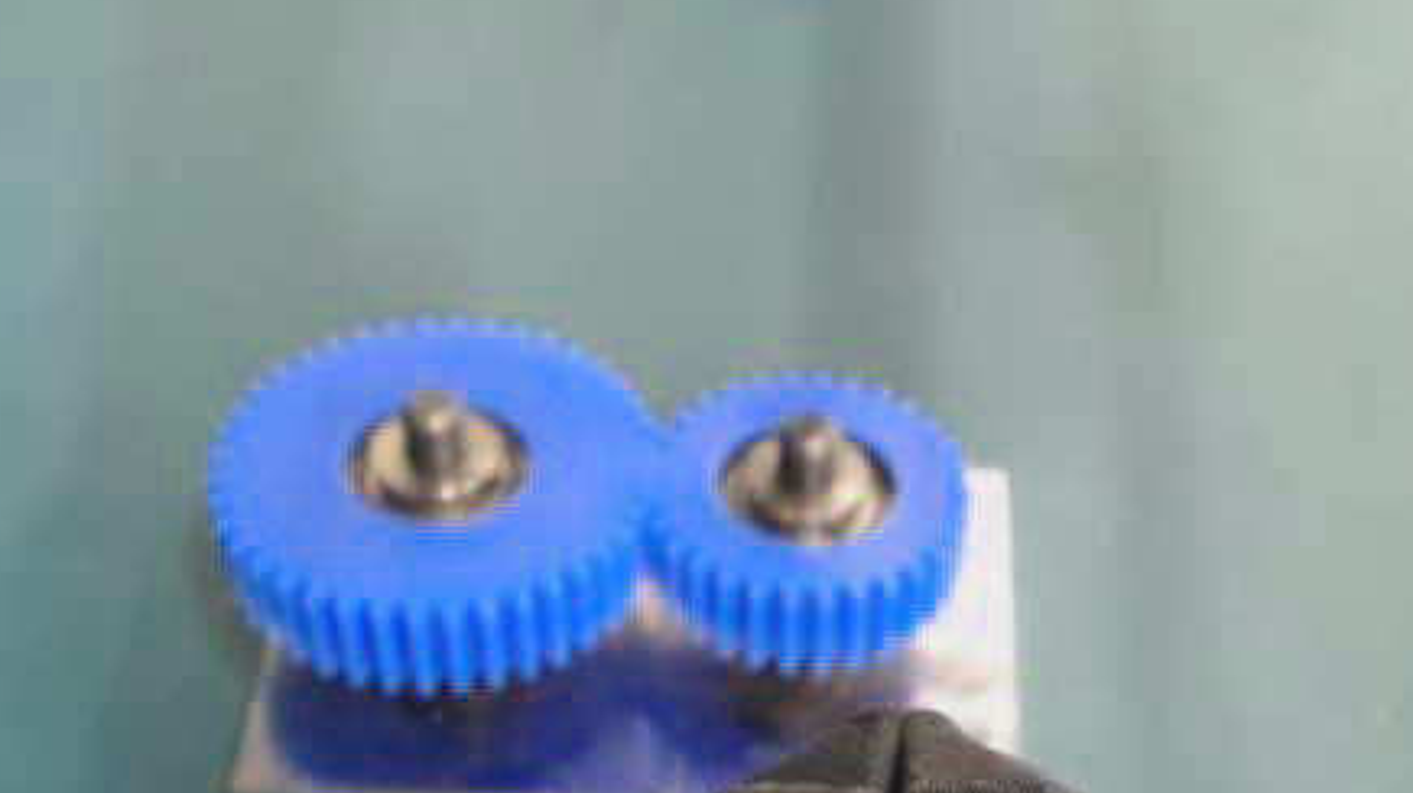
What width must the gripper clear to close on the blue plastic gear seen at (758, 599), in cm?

6.0 cm.

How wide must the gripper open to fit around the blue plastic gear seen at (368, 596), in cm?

7.8 cm.

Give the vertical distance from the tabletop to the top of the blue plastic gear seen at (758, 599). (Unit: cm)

6.9 cm.

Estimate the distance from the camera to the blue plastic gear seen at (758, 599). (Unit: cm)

38.3 cm.

